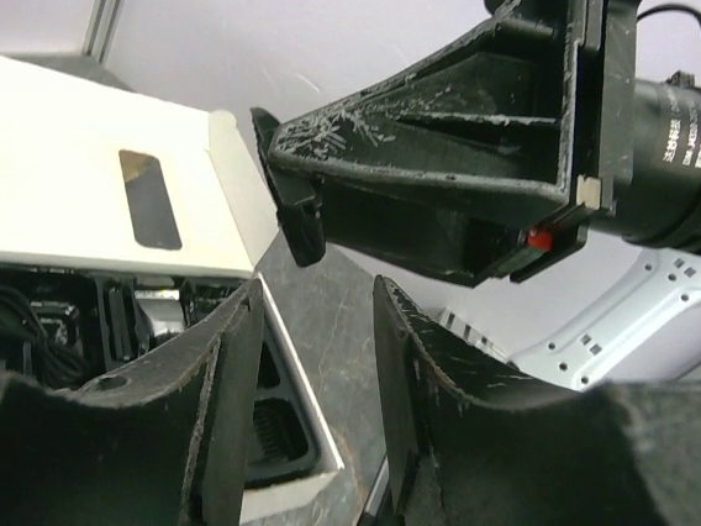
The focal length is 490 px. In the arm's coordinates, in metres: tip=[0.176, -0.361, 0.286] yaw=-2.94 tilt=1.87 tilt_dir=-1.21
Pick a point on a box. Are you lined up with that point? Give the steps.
Box: pixel (36, 152)
Going straight down, the gripper lands at: (318, 292)
Gap right in the image ≈ -0.203 m
Gap up in the image ≈ 0.313 m
Image right, in the arm's axes = (cos(yaw), sin(yaw)) = (cos(-2.94), sin(-2.94)) = (-0.980, -0.200)
Image up, in the arm's axes = (-sin(yaw), cos(yaw)) = (0.200, -0.980)
Move = gap right × image right + gap up × image up = -0.203 × (-0.980, -0.200) + 0.313 × (0.200, -0.980) = (0.262, -0.266) m
Target = tip + move = (0.176, -0.361) + (0.262, -0.266) = (0.438, -0.627) m
Distance to move = √(0.262² + (-0.266)²) = 0.373 m
Lined up (within 0.02 m)? 0.373 ≥ 0.02, so no
